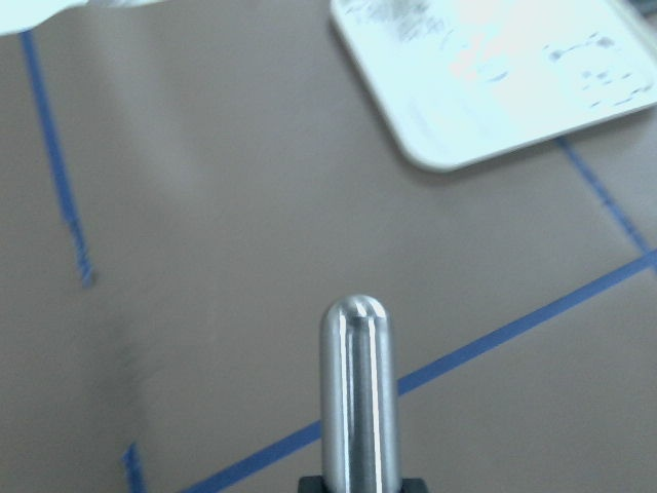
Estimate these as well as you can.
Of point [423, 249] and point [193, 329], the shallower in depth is point [193, 329].
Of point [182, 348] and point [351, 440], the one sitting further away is point [182, 348].
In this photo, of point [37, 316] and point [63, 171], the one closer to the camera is point [37, 316].
